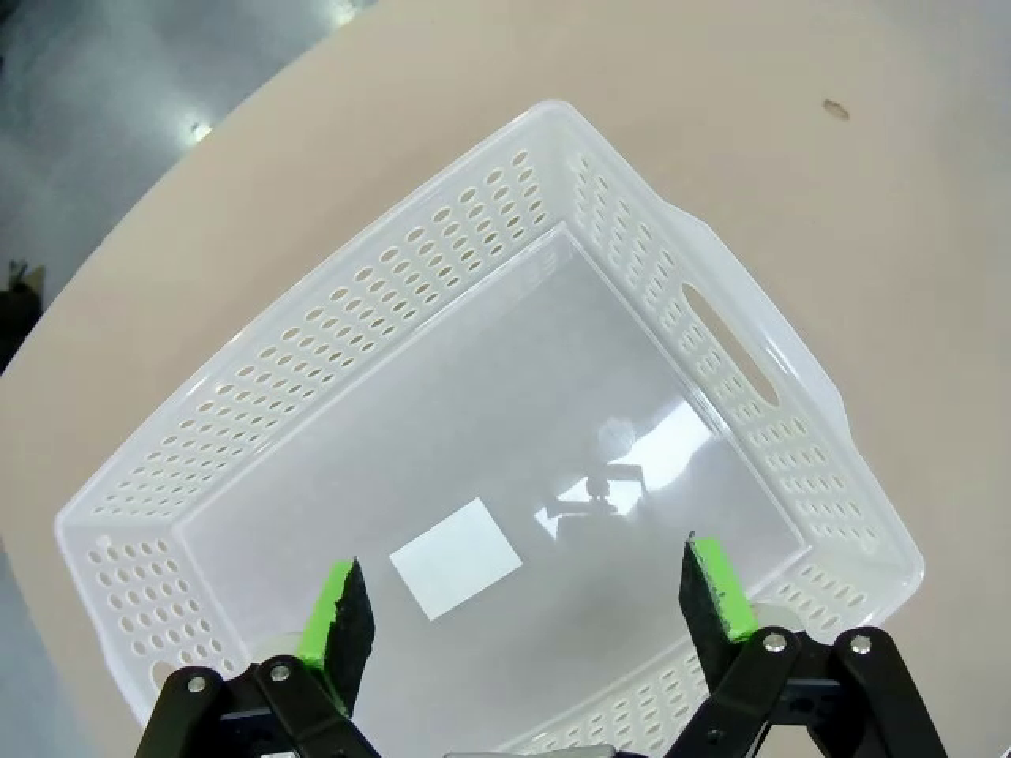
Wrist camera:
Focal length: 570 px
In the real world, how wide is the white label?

Maybe 0.035 meters.

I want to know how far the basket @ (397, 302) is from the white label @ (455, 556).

roughly 0.112 meters

